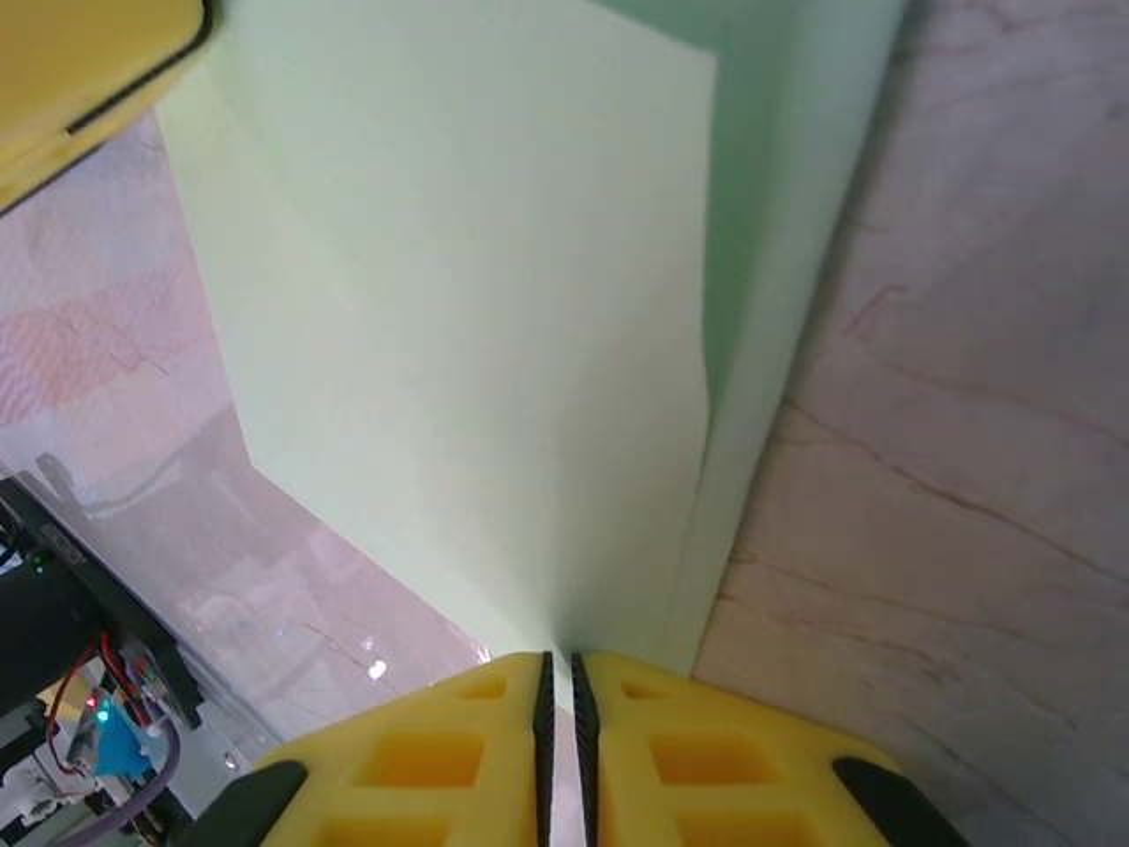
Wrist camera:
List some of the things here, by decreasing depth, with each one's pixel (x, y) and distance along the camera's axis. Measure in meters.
1. white paper sheet: [450, 253], 0.071 m
2. yellow case: [74, 74], 0.064 m

